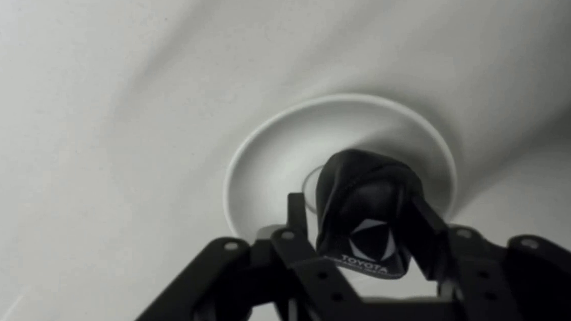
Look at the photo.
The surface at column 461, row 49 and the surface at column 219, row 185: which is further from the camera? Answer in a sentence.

The surface at column 219, row 185 is further away.

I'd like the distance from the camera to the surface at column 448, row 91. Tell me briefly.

6.9 inches or so.

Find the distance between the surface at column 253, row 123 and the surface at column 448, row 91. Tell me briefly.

roughly 3.7 inches

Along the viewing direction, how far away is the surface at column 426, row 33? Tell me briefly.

6.4 inches from the camera.

